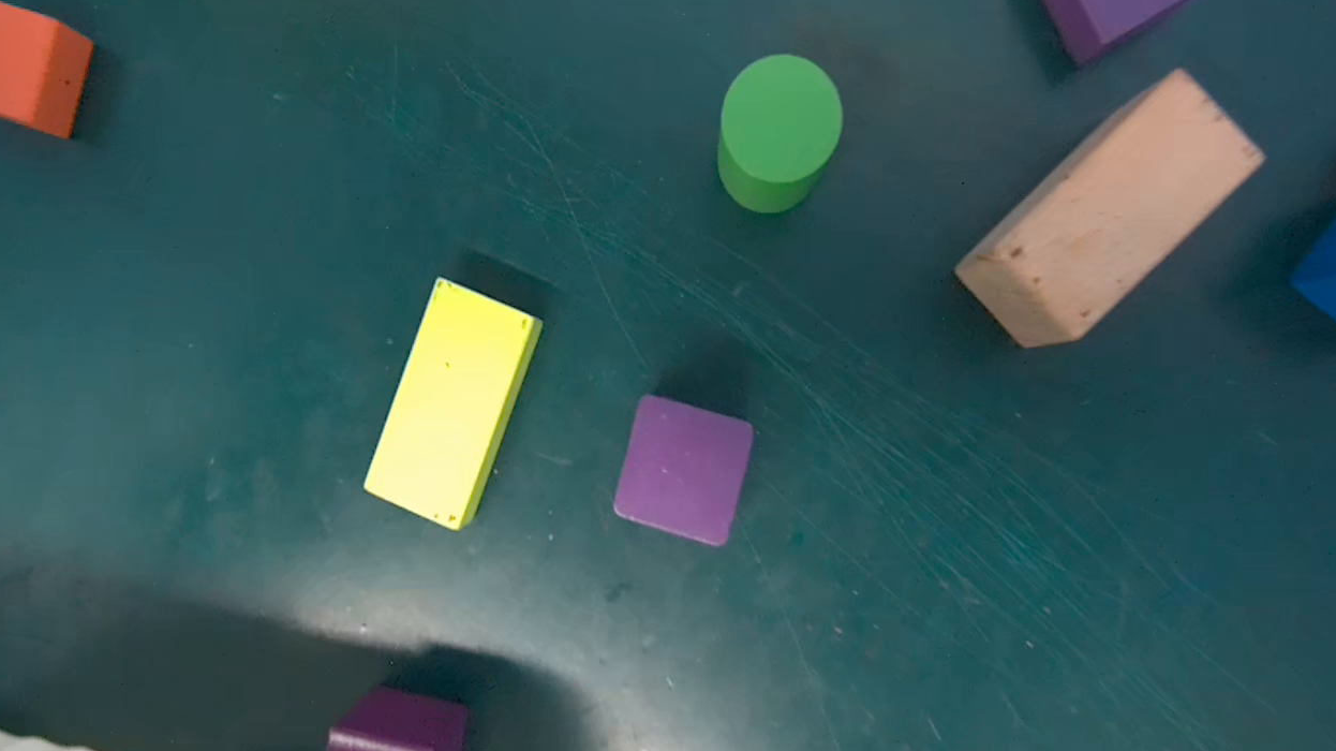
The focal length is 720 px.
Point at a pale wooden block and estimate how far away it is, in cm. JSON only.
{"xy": [1164, 158], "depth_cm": 17.1}
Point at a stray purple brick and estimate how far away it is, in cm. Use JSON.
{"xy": [693, 448], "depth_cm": 18.0}
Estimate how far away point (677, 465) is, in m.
0.181
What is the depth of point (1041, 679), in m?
0.202
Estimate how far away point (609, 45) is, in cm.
21.1
